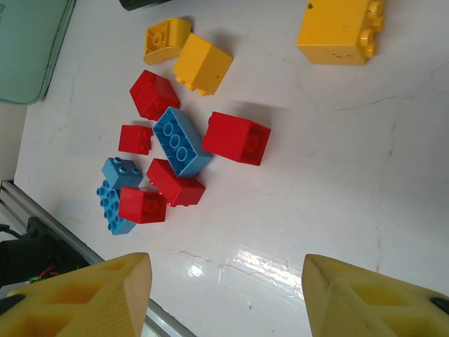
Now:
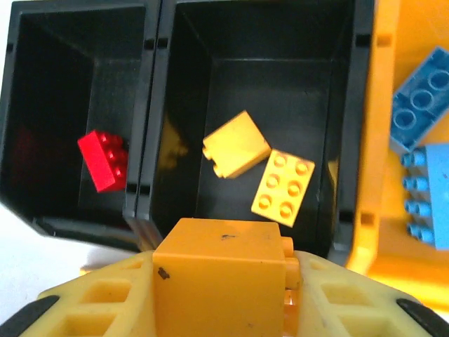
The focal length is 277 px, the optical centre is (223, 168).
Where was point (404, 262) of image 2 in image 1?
out of view
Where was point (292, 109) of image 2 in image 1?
out of view
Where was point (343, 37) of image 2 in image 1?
out of view
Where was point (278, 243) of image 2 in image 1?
moved
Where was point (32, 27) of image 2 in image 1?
out of view
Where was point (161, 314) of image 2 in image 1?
on the gripper
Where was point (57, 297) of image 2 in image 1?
on the gripper
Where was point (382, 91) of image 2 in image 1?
out of view
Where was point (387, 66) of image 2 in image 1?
out of view
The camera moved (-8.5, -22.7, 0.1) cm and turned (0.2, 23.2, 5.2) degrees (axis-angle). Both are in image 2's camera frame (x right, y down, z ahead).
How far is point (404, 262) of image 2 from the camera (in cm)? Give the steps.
Match in image 1: out of view, so can't triangulate
Depth by eye ~ 18.5 cm
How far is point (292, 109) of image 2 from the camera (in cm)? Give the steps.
Match in image 1: out of view, so can't triangulate
Depth by eye ~ 21.9 cm
